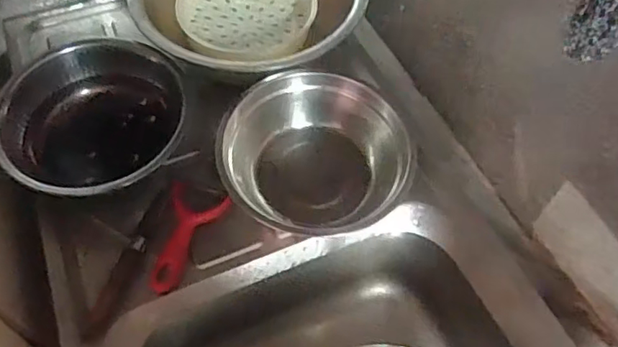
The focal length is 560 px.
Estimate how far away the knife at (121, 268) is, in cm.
65.3
